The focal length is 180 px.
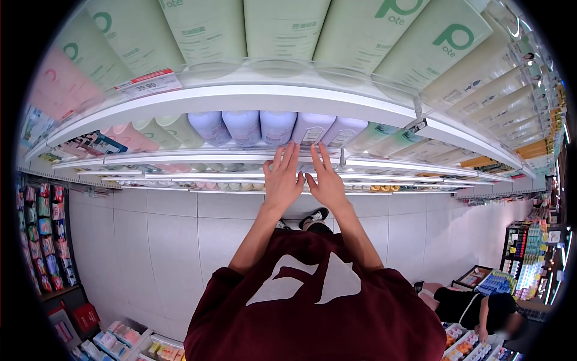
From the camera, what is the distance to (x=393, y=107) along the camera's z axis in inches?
7.94

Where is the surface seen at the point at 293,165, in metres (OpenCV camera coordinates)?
(-0.009, -0.047, 0.443)

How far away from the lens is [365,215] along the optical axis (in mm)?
1728

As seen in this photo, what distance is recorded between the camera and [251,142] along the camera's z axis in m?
0.45

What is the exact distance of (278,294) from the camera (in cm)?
24.8

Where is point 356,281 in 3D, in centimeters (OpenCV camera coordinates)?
(9.7, 16.0, 26.2)

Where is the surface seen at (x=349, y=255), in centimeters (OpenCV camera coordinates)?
(12.8, 17.5, 42.1)

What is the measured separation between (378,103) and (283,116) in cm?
19.2

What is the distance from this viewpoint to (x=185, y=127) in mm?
361

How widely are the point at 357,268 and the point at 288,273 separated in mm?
162

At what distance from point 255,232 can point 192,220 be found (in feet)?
4.21

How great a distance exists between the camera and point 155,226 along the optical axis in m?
1.29

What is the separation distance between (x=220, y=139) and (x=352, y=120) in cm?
32.0

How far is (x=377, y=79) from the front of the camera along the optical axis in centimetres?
19.5

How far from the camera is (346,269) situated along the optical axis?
30.0 centimetres

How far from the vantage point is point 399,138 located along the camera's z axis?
388mm

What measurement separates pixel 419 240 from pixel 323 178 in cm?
191.4

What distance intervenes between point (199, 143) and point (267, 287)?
16.75 inches
